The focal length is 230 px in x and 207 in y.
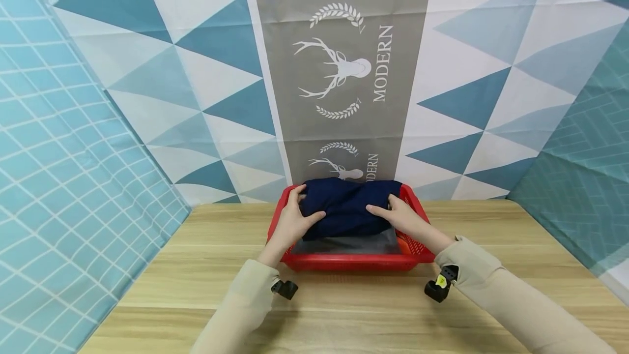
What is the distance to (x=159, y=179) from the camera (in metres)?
0.645

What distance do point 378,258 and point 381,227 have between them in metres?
0.078

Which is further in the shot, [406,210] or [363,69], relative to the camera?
[363,69]

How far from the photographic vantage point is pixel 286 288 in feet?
1.277

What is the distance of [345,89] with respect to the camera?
1.628 feet

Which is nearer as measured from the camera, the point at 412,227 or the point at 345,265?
the point at 412,227

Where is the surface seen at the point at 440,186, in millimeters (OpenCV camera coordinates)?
(356, 32, 675)

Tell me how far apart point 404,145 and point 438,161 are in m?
0.113

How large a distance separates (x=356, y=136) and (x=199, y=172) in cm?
47.1

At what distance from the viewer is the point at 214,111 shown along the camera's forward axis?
544mm

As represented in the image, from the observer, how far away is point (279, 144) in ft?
1.966

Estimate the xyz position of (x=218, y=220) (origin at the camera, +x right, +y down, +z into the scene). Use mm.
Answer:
(-309, 149, 698)

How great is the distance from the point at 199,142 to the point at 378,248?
20.85 inches

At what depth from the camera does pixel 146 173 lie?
0.609 m

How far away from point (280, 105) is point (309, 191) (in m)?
0.232

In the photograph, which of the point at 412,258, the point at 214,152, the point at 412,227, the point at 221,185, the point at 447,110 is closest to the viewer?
the point at 412,227

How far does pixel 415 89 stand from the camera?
0.491 metres

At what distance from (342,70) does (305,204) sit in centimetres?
31.5

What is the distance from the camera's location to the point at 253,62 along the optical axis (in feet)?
1.530

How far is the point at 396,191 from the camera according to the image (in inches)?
20.04

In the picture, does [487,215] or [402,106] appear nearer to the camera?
[402,106]

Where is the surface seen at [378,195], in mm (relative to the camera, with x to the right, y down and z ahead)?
(120, 43, 464)

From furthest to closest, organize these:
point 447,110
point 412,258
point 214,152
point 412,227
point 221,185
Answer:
1. point 221,185
2. point 214,152
3. point 447,110
4. point 412,258
5. point 412,227
